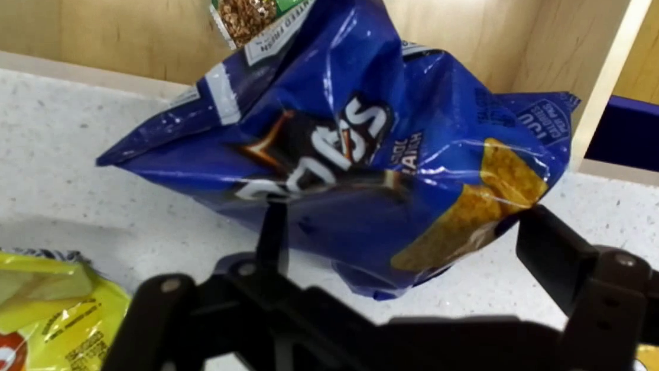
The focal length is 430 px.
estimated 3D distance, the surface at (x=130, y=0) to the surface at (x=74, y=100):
16.7 centimeters
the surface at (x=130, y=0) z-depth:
30.6 centimeters
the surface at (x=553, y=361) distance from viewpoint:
7.7 centimeters
